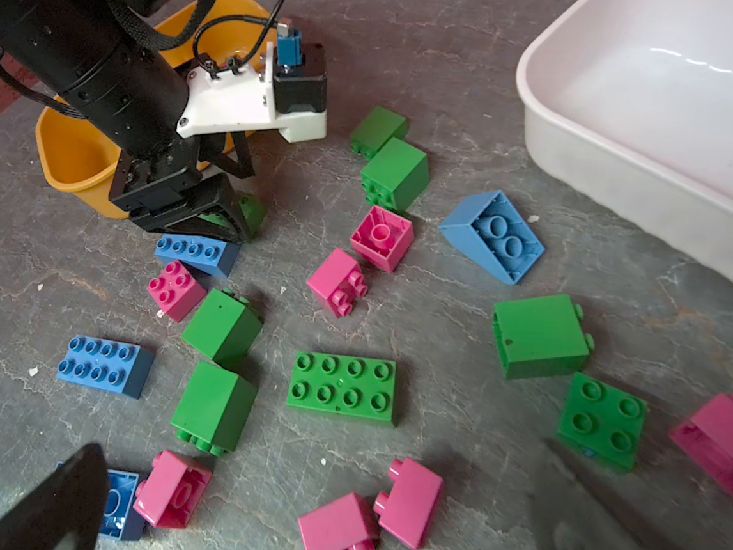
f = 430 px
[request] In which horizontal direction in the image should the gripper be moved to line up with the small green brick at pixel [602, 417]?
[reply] right
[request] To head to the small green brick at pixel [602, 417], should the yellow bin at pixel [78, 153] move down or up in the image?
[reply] down
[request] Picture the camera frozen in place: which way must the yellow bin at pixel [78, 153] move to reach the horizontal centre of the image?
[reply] right
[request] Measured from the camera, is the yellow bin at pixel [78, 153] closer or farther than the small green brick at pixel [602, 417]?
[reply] farther
